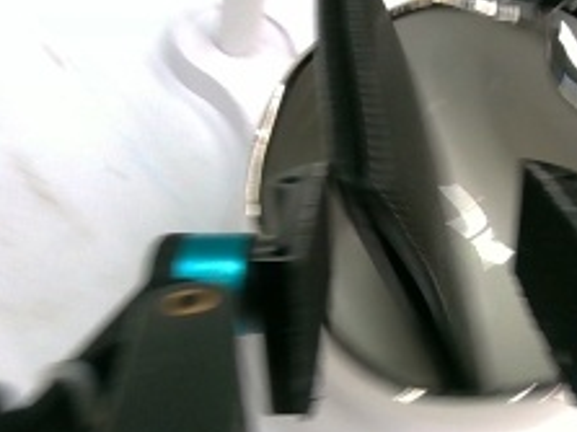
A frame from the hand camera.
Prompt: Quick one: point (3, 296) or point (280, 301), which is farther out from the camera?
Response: Point (3, 296)

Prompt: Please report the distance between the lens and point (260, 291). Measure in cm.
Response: About 8.5 centimetres

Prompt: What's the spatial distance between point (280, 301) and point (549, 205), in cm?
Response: About 5.2 centimetres

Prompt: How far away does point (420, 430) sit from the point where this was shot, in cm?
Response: About 18.8 centimetres

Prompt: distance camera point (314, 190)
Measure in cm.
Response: About 10.2 centimetres

